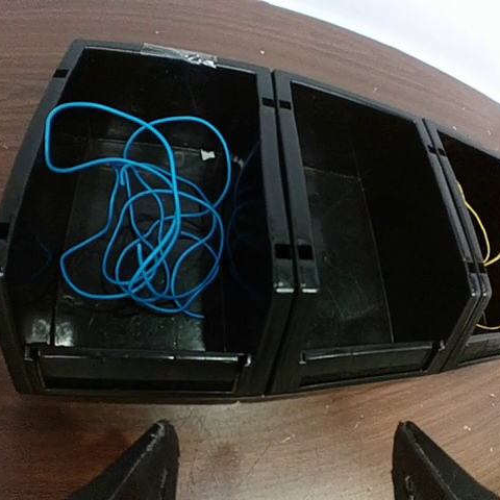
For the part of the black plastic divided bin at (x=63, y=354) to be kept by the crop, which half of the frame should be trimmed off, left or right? right
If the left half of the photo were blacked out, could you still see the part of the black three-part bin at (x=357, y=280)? yes
